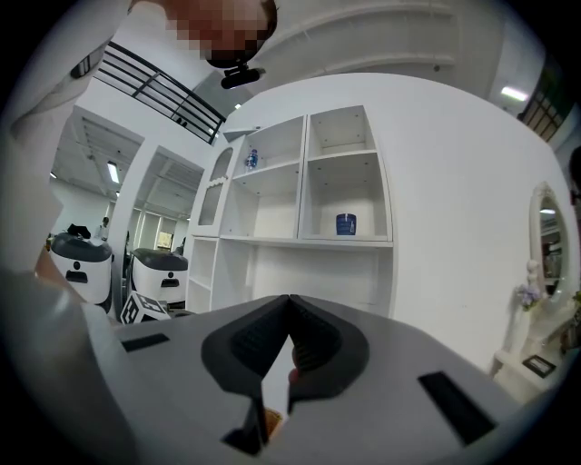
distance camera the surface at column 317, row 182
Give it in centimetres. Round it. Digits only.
62

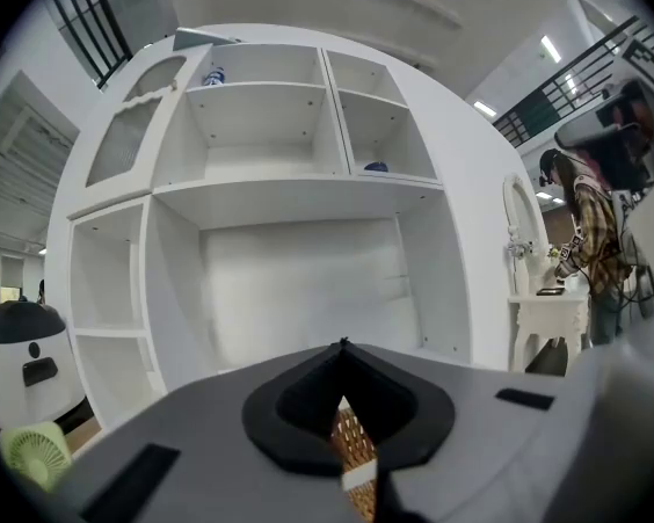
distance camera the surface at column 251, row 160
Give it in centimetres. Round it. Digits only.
53

